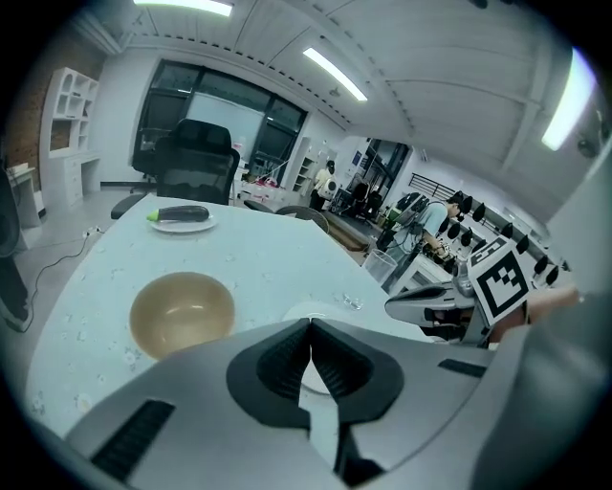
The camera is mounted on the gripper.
Q: From the camera's point of view, is the spot at (351,250) or the spot at (245,284) farther away?
A: The spot at (351,250).
Q: Give me the depth of the plate at (330,308). Use metres.
A: About 0.26 m.
Q: In terms of distance to the camera, which is greater: the spot at (349,155) or the spot at (321,271)?
A: The spot at (349,155).
Q: how far is the plate at (330,308) from the spot at (371,317) in real life
Use metres.
A: About 0.11 m.
Q: i need the depth for the spot at (371,317)
Use metres.
A: About 0.29 m.
